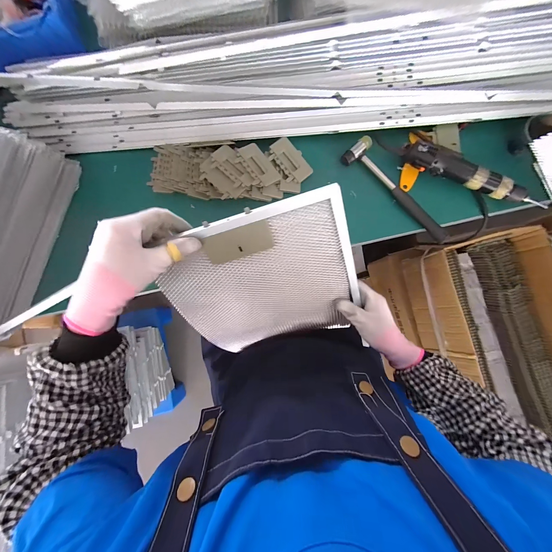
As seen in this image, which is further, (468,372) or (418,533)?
(468,372)

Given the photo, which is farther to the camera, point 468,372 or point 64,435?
point 468,372

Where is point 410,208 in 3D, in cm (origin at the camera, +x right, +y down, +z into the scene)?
(25.6, -12.8, 45.2)

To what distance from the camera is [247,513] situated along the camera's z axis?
6.89 inches

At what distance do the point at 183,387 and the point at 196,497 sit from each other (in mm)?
1179

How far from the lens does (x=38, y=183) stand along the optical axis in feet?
1.395

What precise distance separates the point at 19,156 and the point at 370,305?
24.28 inches

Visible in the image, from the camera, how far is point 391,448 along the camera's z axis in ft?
0.678

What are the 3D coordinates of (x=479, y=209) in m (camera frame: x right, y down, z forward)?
(0.386, -0.126, 0.452)

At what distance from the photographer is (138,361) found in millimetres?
797

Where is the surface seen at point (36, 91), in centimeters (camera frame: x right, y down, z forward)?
(-43.5, -33.5, 43.2)

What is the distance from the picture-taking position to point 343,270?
34.0 cm

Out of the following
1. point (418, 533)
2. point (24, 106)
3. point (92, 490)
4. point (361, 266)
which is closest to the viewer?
point (418, 533)

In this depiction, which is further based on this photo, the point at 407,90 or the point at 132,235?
the point at 407,90

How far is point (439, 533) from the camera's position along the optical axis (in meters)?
0.157

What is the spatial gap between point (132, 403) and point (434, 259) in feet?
3.135

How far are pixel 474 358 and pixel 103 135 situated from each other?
35.42 inches

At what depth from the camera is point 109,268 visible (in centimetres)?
23.9

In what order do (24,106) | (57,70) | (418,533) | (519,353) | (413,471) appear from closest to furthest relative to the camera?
(418,533) → (413,471) → (57,70) → (24,106) → (519,353)

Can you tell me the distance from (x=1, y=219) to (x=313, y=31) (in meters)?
0.602

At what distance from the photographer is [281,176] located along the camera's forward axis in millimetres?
450

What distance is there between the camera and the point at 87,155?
0.478m

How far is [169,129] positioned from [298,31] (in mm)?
282
